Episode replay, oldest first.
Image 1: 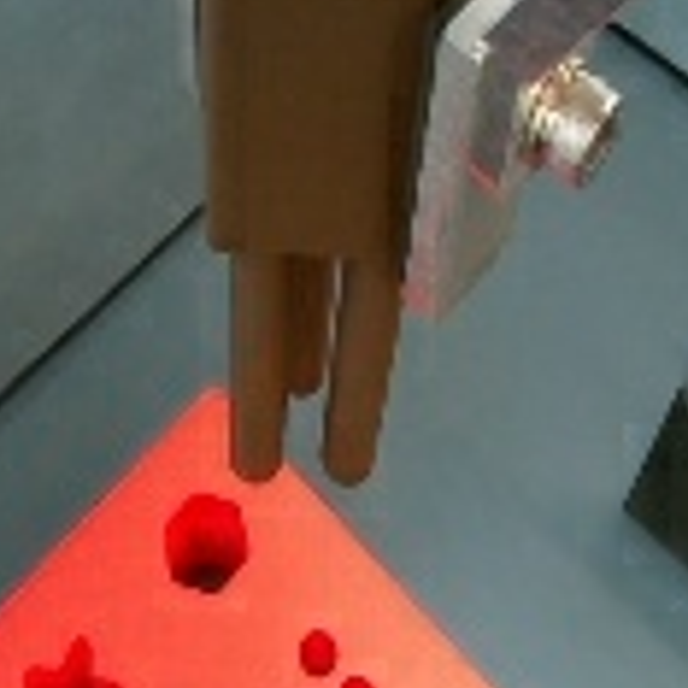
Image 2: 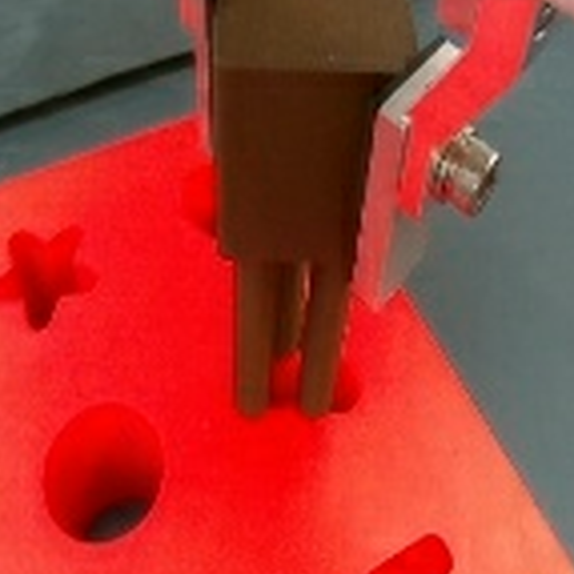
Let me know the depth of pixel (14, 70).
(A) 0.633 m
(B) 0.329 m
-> (B)
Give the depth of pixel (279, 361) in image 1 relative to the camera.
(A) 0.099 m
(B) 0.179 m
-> (B)
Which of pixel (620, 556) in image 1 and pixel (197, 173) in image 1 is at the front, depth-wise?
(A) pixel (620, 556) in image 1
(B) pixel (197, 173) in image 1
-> (A)
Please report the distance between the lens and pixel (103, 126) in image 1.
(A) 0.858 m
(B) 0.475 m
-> (B)
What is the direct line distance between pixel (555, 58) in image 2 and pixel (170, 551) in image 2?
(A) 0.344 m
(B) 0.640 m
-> (A)
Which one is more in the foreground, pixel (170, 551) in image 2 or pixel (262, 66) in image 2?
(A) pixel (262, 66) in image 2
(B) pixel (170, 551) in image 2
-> (A)
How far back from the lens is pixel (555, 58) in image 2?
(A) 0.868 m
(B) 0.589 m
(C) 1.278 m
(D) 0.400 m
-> (D)
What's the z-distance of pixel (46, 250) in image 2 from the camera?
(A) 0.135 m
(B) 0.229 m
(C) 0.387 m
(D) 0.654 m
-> (B)
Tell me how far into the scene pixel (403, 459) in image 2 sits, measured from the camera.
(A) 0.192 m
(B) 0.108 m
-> (A)
